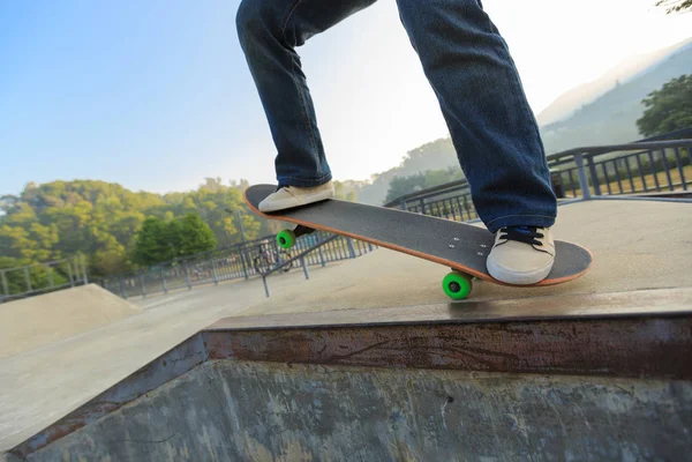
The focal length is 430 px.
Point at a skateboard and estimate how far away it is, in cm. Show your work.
Location: (414, 237)
Endpoints: (245, 199), (584, 272)
Size in the image = √((584 − 245)² + (272 − 199)²) = 347 px
Actual size ≈ 75.1 cm
Depth = focal length × actual size / size in the image = 430 × 75.1 / 347 = 93.1 cm
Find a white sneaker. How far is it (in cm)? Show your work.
Location: (296, 196)
Endpoints: (260, 205), (333, 188)
Size in the image = √((333 − 260)² + (205 − 188)²) = 75 px
Actual size ≈ 18.9 cm
Depth = focal length × actual size / size in the image = 430 × 18.9 / 75 = 108.4 cm
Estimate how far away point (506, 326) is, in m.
0.637
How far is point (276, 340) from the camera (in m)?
0.907
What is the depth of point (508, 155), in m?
0.772
